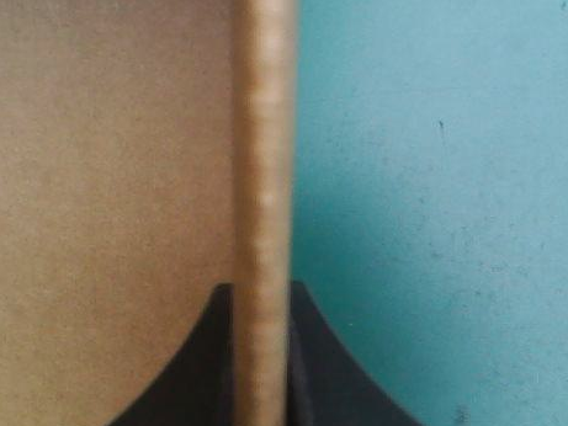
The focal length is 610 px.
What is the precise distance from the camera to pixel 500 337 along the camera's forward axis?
0.308 metres

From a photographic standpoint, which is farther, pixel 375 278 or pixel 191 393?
pixel 375 278

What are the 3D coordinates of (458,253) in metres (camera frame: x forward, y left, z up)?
(0.316, -0.088, -0.020)

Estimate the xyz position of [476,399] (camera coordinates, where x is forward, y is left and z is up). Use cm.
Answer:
(30.7, -9.1, -8.9)

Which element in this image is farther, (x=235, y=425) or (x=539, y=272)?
(x=539, y=272)

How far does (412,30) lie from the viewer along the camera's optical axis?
1.102 feet

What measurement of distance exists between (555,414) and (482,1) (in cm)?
21.0

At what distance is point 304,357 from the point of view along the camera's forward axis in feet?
0.302

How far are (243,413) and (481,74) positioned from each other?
289 mm

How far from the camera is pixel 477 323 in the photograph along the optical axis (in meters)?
0.311

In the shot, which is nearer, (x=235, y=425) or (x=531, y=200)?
(x=235, y=425)

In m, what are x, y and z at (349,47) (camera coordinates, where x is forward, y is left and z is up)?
(0.342, -0.037, 0.094)

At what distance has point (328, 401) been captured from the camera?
0.081 metres

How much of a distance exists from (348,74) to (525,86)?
0.092 metres

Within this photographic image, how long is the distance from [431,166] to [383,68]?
0.061m

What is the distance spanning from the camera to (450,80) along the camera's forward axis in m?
0.328

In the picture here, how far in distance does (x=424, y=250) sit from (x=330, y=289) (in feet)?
0.172

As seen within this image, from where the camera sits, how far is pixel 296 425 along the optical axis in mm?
78

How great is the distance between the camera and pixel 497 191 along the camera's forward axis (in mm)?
316

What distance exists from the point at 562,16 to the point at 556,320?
0.507 feet

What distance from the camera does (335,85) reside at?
1.118 ft
